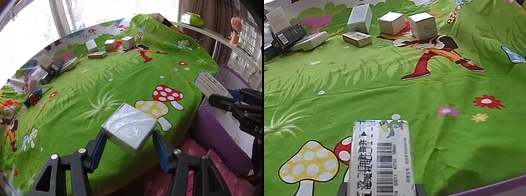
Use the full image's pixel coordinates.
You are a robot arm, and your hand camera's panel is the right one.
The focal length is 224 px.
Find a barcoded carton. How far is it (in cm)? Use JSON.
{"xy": [382, 184], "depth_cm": 10.6}
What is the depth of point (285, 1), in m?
0.560
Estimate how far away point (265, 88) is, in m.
0.359
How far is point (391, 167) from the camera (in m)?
0.113
